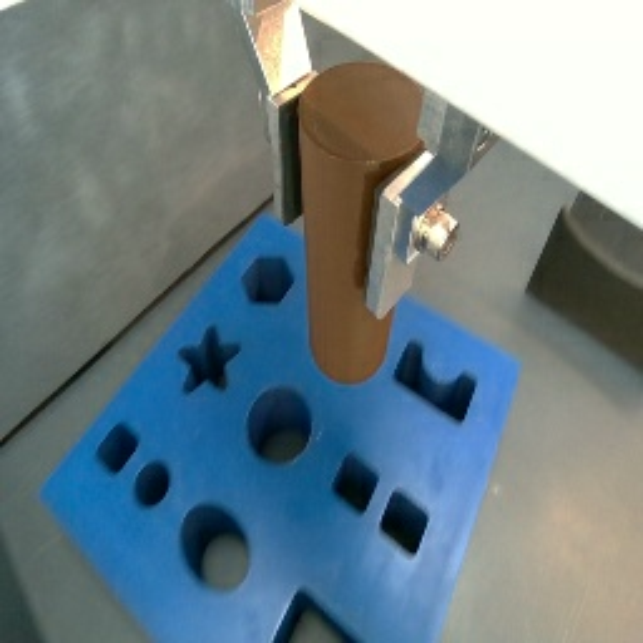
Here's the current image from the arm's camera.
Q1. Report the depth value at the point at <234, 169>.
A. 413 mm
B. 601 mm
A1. A

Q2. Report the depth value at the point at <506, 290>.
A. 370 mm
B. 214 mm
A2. A

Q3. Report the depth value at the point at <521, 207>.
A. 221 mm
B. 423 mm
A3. B

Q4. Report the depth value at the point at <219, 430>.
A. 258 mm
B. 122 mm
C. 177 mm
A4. A

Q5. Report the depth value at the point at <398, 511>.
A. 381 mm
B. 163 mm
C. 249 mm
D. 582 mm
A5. C

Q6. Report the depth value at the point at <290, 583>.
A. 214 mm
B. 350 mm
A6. A

